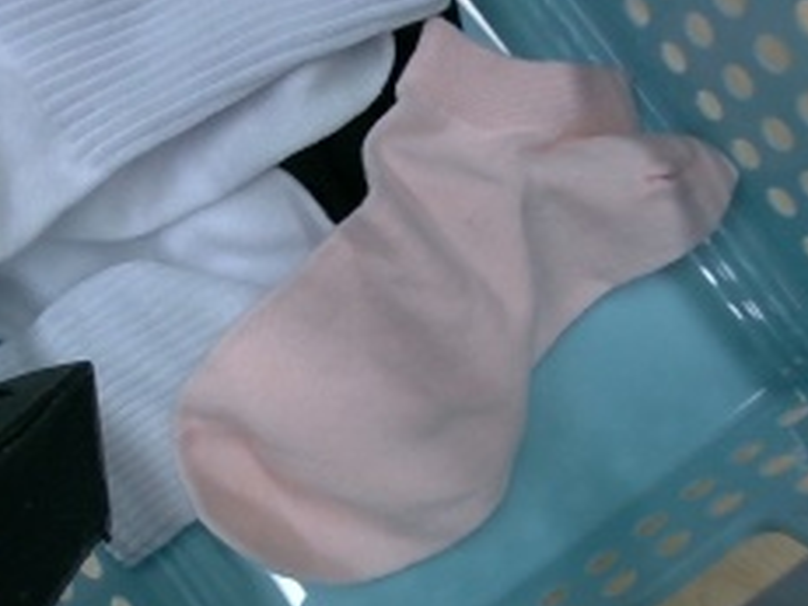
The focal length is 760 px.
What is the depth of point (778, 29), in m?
0.153
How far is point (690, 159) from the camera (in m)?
0.191
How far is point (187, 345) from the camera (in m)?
0.192
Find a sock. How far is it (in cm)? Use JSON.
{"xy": [355, 401], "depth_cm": 18.2}
